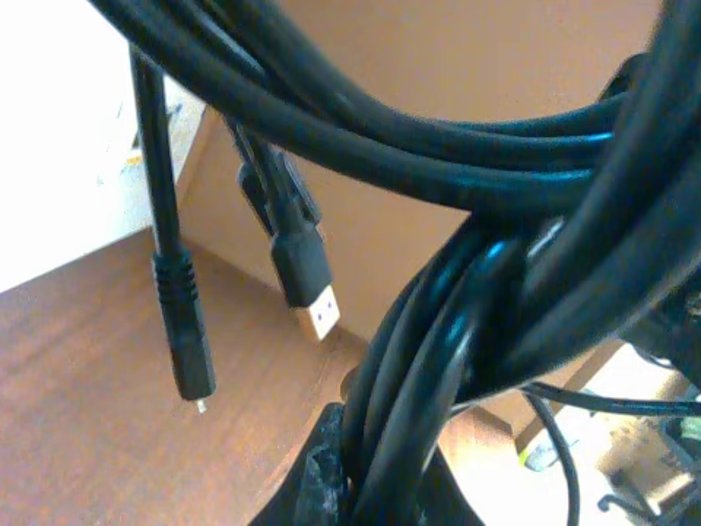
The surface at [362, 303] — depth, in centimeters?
92.5 centimeters

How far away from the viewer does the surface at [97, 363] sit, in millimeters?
600 millimeters

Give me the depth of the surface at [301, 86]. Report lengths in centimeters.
6.7 centimeters

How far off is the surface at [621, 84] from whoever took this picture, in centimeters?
14.5 centimeters

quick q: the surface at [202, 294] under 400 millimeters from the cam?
no

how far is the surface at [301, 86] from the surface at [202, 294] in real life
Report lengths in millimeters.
796 millimeters

